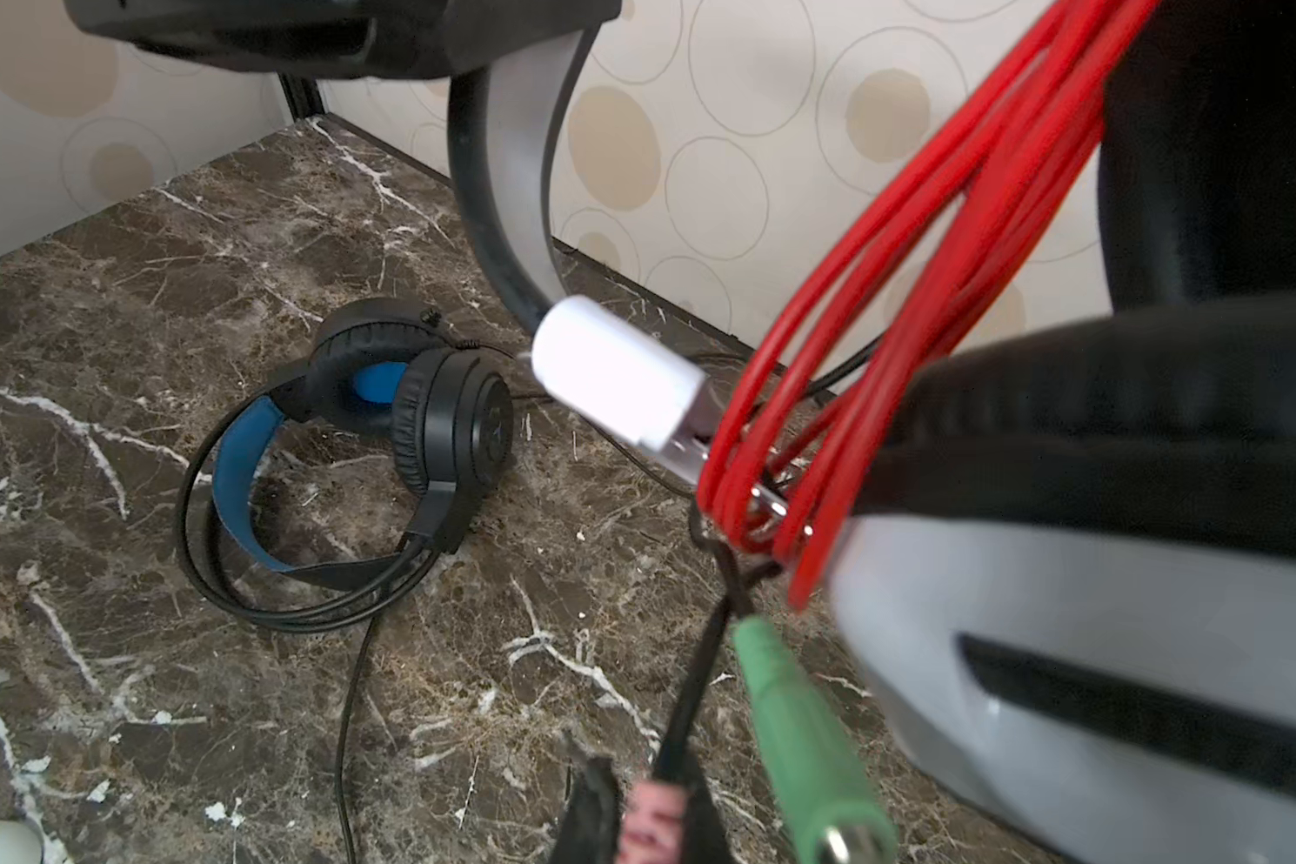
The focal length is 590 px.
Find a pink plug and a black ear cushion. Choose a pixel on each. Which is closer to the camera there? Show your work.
Pink plug: at (651, 834), depth ≈ 7.0 cm
Black ear cushion: at (418, 378), depth ≈ 37.4 cm
Compare the depths: 7.0 < 37.4
Closer to the camera: pink plug
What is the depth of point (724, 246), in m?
0.554
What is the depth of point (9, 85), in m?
0.519
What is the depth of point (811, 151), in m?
0.459
